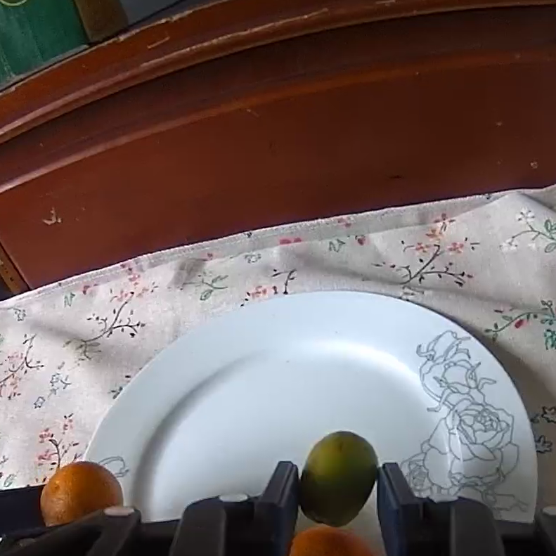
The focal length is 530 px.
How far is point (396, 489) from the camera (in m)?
0.117
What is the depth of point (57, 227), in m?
0.319
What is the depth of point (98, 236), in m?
0.327
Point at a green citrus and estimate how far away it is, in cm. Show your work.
Pixel: (341, 487)
Edges: (319, 523), (355, 434)
Size in the image = √((355 − 319)² + (523 − 434)²) = 96 px
True size ≈ 2.7 cm
Distance = focal length × true size / size in the image = 530 × 2.7 / 96 = 14.9 cm
